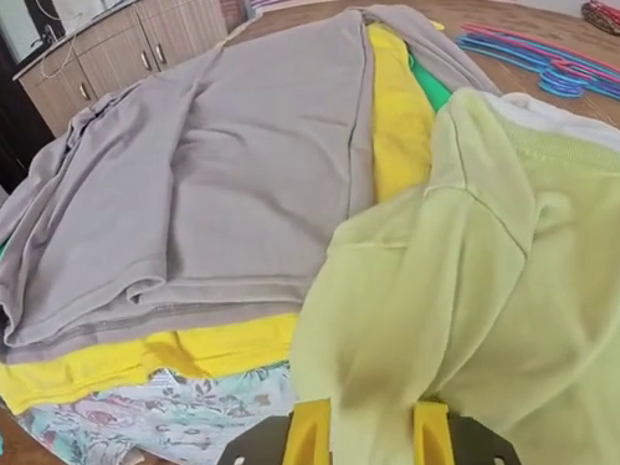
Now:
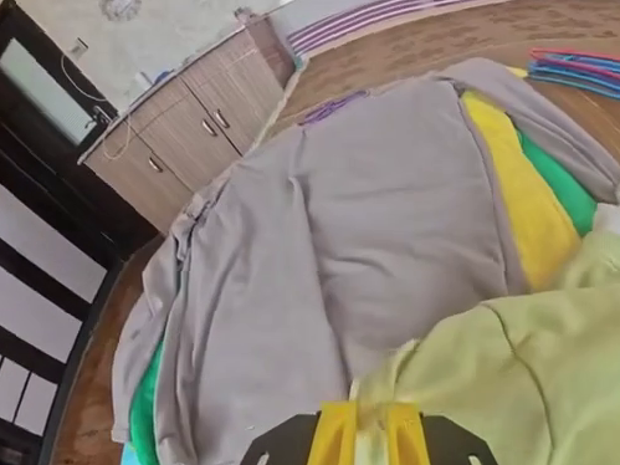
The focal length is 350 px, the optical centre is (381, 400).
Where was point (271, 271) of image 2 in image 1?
[142, 144]
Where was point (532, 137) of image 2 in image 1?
[422, 60]
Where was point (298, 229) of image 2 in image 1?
[179, 111]
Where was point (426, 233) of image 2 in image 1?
[292, 114]
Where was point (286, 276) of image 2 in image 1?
[152, 144]
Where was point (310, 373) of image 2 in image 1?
[140, 212]
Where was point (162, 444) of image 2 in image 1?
out of view
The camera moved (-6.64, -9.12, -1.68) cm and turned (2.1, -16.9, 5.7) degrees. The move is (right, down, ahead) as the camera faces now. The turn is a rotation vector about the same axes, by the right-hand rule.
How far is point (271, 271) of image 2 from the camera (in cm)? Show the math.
Match in image 1: (142, 144)
Lens distortion: too large to triangulate
Depth ≈ 32.9 cm
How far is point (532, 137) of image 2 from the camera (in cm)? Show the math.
Match in image 1: (422, 60)
Lens distortion: too large to triangulate
Depth ≈ 28.5 cm
